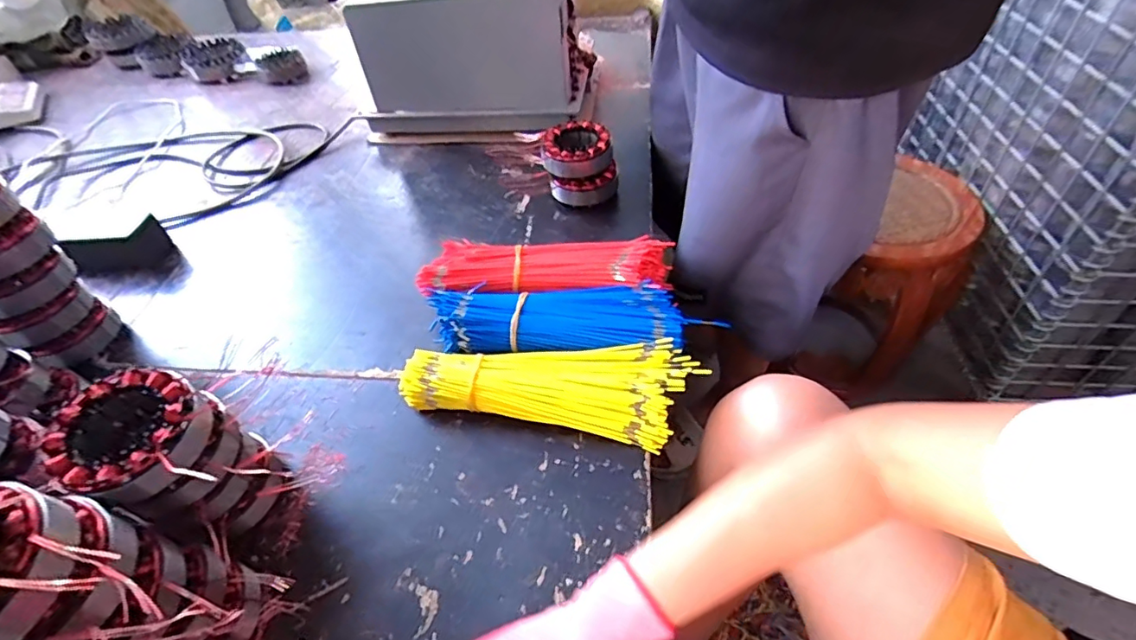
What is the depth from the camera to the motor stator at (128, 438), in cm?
35.9
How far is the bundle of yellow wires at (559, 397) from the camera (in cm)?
50.1
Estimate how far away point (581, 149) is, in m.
0.660
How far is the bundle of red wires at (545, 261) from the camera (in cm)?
59.7
